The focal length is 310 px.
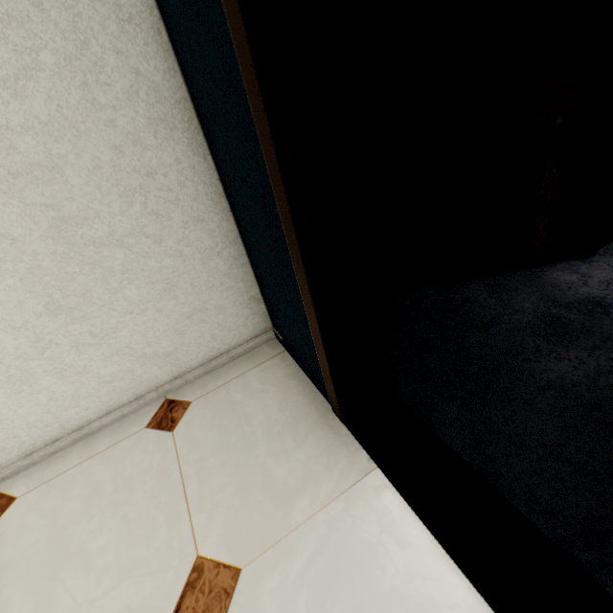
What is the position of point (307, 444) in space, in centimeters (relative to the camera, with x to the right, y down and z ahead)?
(1, 53, 118)

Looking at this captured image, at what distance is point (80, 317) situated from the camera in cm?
123

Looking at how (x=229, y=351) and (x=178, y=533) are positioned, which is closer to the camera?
(x=178, y=533)

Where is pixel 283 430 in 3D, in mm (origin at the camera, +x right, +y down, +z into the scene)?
(-96, 508, 1256)

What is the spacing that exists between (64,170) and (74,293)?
0.44 meters

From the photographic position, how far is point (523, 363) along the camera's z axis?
4.16 feet

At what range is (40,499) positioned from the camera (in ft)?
4.06

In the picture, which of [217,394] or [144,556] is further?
[217,394]

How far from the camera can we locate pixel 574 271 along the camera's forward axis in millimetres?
1650

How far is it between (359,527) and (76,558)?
960 mm

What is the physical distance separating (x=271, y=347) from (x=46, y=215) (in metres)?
1.08

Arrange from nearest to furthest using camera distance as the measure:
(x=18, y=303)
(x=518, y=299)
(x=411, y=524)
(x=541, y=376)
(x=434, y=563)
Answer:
1. (x=434, y=563)
2. (x=411, y=524)
3. (x=18, y=303)
4. (x=541, y=376)
5. (x=518, y=299)

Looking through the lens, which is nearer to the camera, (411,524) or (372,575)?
(372,575)

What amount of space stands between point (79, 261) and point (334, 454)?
3.90ft

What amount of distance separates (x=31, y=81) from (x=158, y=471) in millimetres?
1375

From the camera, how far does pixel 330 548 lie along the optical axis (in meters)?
0.91

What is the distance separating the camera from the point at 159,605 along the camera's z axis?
2.91ft

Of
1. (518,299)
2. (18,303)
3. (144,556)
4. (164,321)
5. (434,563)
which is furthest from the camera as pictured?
(518,299)

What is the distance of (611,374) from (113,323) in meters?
1.97

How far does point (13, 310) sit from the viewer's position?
111 centimetres

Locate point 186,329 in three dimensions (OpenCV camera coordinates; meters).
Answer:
(-0.58, 0.11, 1.47)

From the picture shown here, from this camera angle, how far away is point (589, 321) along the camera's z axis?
4.49 ft

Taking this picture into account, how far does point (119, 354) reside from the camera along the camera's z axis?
137 centimetres
